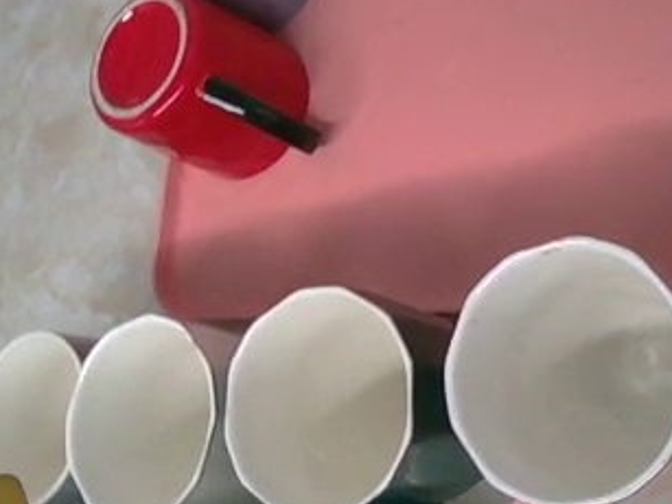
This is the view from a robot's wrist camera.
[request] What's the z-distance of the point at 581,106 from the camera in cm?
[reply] About 39.4 centimeters.
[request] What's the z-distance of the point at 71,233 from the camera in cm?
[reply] About 60.2 centimeters.
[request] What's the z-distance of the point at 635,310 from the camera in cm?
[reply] About 33.5 centimeters.
